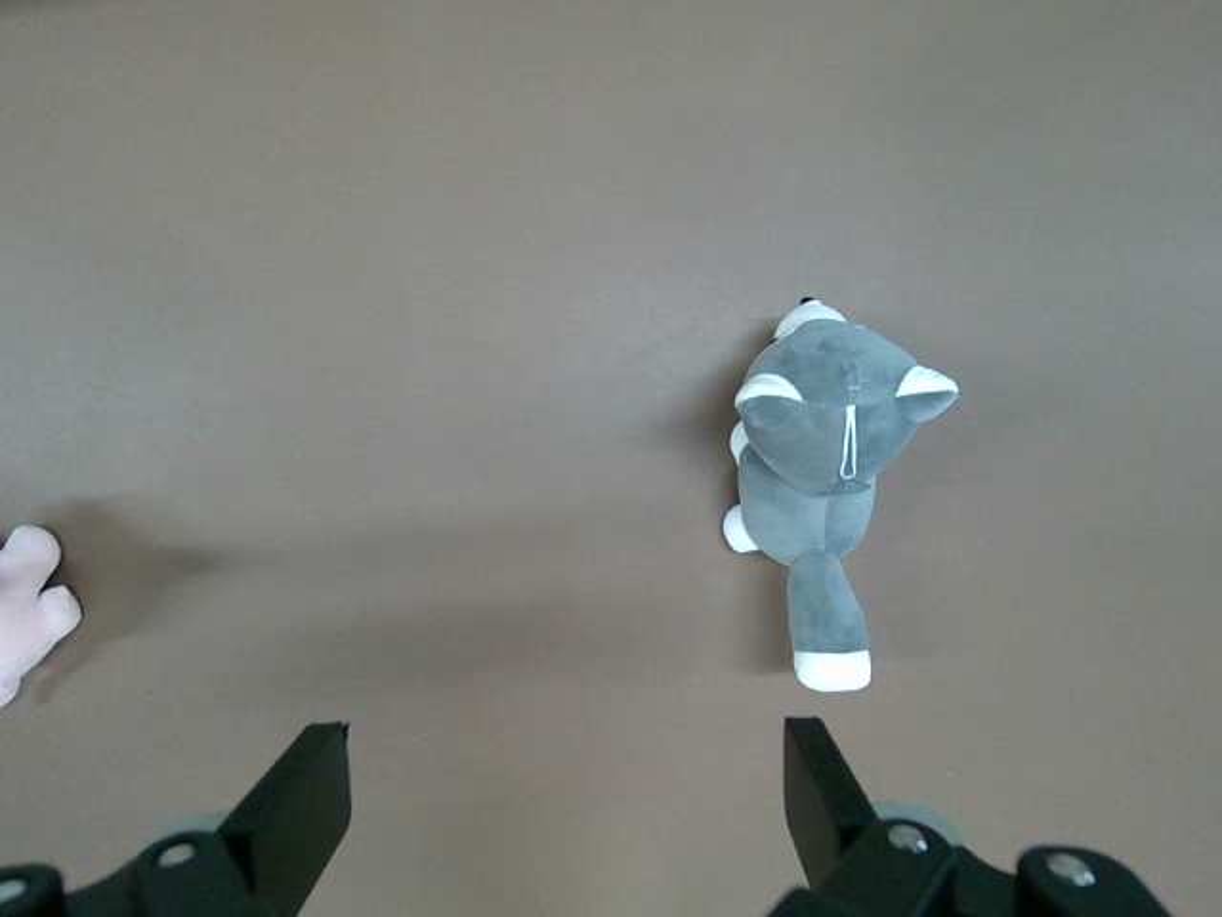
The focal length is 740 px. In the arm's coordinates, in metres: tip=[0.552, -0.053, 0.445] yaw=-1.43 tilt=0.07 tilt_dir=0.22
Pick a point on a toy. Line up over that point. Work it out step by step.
Toy: pixel (833, 400)
Going straight down, the gripper lands at: (600, 506)
Error right in the image ~ 0.148 m
Error up in the image ~ 0.081 m
Image right, in the arm's axes = (cos(yaw), sin(yaw)) = (cos(-1.43), sin(-1.43)) = (0.140, -0.990)
Image up, in the arm's axes = (-sin(yaw), cos(yaw)) = (0.990, 0.140)
Move = error right * image right + error up * image up = 0.148 * (0.140, -0.990) + 0.081 * (0.990, 0.140) = (0.101, -0.135) m
Target = tip + move = (0.552, -0.053) + (0.101, -0.135) = (0.653, -0.188) m
Distance to move = sqrt(0.101**2 + (-0.135)**2) = 0.169 m
Already lined up (within 0.02 m)? 0.169 >= 0.02, so no
